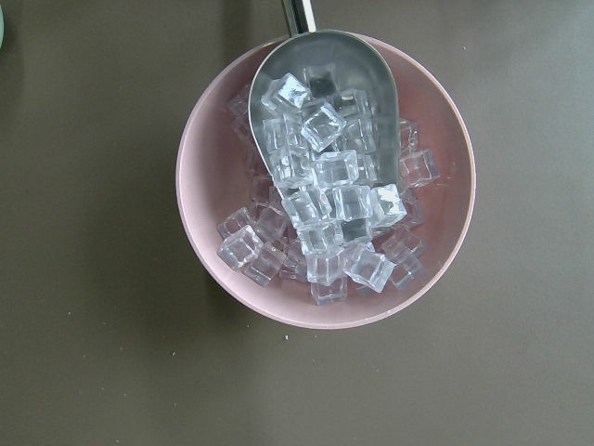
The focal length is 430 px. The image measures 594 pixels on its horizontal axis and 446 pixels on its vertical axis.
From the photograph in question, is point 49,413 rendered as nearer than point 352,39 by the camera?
No

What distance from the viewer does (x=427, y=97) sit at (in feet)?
0.995

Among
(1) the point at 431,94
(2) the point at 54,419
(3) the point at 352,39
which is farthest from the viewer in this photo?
(2) the point at 54,419

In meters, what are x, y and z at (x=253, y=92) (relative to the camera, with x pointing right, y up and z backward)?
(-0.029, 0.085, -0.281)

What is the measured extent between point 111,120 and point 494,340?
15.35 inches

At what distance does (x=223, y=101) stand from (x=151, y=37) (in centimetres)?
13.6

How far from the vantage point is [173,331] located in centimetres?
37.3

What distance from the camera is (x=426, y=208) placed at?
13.27 inches

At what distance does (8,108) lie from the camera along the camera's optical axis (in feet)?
1.245

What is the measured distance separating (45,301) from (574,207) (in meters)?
0.475

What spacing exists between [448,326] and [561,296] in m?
0.104

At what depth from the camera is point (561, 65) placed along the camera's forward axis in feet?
1.284

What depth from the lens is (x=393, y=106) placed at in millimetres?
284

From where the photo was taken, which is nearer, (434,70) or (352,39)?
(352,39)

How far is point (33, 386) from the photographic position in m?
0.368

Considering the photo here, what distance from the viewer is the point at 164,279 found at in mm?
375

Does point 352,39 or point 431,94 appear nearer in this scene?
point 352,39

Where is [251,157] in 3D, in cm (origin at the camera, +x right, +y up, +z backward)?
(-3.8, 5.3, -35.5)

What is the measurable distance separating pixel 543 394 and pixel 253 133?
33.6 centimetres

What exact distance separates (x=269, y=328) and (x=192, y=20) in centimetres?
28.3

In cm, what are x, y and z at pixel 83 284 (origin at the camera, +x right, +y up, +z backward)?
(-18.7, -5.5, -37.3)

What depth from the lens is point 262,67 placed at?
27.3 centimetres

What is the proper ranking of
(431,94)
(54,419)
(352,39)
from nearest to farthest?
(352,39), (431,94), (54,419)
